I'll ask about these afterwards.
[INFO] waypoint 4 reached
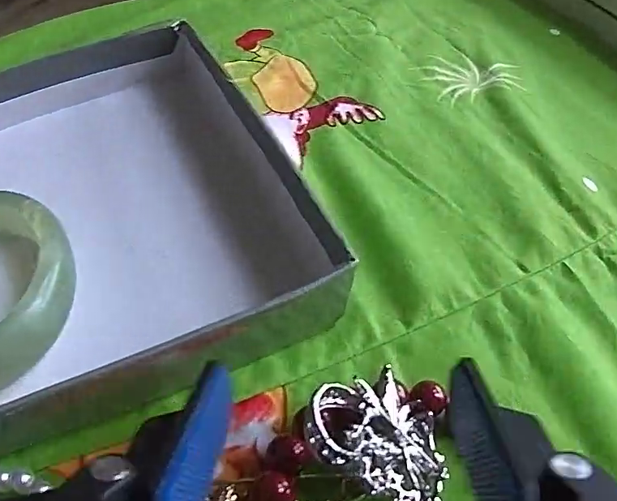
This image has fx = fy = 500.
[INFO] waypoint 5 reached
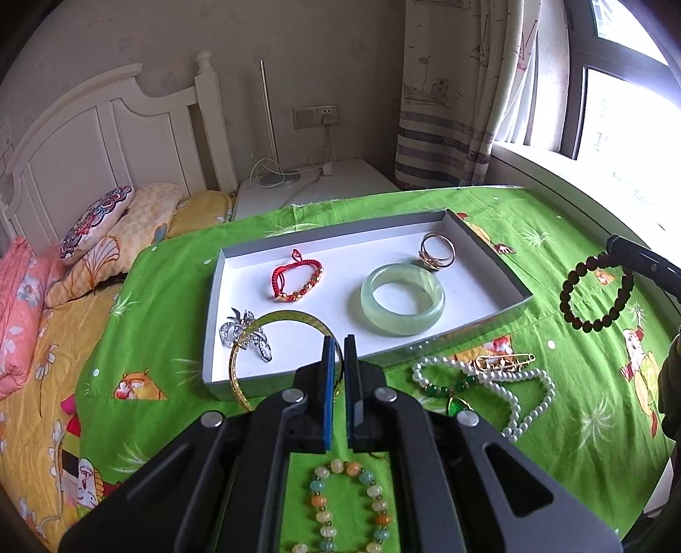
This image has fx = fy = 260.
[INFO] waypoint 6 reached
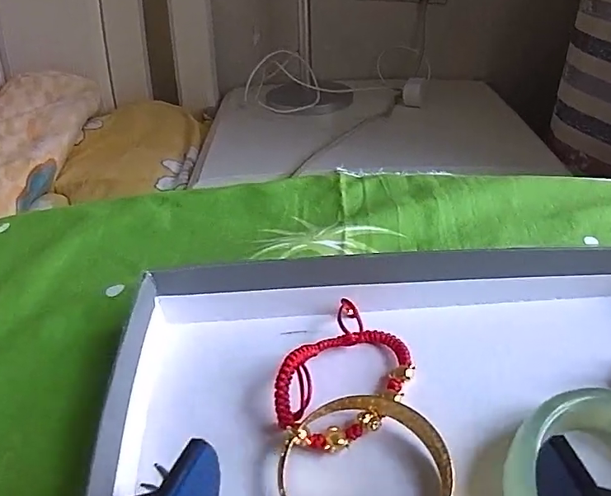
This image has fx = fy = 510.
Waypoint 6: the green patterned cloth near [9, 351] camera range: 0.23 m
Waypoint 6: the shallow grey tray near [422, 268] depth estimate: 0.22 m
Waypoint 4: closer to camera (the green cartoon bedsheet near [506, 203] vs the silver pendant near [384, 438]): the silver pendant
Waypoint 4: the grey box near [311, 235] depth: 0.16 m
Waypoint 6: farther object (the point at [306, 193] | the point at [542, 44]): the point at [542, 44]
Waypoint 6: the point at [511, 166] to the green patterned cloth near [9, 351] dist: 0.64 m
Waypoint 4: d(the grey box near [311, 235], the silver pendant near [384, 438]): 0.07 m
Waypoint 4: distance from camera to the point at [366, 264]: 0.18 m
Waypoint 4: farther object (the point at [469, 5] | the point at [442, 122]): the point at [469, 5]
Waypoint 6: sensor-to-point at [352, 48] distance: 0.92 m
